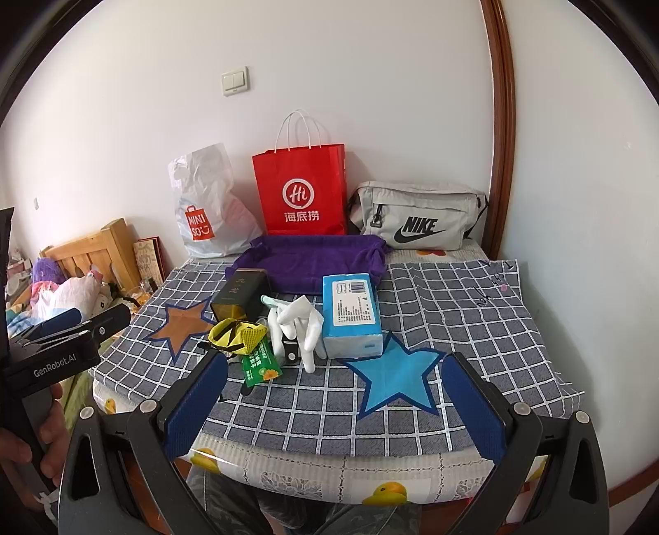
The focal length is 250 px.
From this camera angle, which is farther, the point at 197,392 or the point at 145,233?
the point at 145,233

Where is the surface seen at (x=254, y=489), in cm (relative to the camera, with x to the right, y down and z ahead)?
(-11.1, 29.1, 25.1)

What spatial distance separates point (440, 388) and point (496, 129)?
0.754m

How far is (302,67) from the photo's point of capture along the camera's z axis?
0.535 meters

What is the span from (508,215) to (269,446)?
2.815 ft

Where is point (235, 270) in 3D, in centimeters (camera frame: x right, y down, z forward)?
(-22.6, -2.1, 55.0)

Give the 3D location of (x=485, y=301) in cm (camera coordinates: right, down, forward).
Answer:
(32.3, 4.5, 47.3)

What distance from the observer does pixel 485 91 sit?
51.2cm

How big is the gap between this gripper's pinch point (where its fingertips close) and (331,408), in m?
0.243

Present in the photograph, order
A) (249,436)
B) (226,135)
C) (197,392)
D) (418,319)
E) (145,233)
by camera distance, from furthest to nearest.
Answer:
(145,233)
(226,135)
(418,319)
(249,436)
(197,392)

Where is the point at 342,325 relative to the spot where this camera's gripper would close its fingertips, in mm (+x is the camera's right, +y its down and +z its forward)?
(10, 32, 252)

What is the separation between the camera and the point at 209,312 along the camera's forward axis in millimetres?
502

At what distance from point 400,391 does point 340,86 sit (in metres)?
0.751

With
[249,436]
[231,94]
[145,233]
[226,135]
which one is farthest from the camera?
[145,233]

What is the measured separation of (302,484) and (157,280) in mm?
1030

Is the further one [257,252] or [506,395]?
[257,252]

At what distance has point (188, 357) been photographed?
15.61 inches

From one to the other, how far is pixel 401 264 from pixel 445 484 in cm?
48.8

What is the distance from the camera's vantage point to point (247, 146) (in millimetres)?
678

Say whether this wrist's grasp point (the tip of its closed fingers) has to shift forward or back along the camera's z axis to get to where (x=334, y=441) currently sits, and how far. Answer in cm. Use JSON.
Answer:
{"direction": "forward", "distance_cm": 14.8}

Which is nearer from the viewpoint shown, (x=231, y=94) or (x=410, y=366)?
(x=410, y=366)

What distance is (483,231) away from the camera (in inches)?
30.53

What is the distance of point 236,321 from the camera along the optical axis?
434 mm

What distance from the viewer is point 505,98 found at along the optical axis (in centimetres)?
47.6

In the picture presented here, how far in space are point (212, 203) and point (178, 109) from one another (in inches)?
17.28

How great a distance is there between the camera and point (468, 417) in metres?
0.077

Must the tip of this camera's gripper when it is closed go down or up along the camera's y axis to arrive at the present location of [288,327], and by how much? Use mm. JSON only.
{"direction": "down", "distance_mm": 32}
